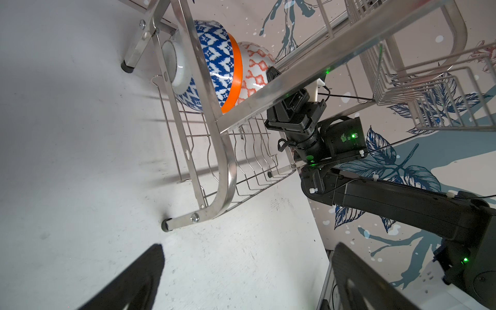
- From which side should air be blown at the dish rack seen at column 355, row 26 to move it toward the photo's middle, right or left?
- right
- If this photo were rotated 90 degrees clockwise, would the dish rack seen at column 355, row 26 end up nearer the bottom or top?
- bottom
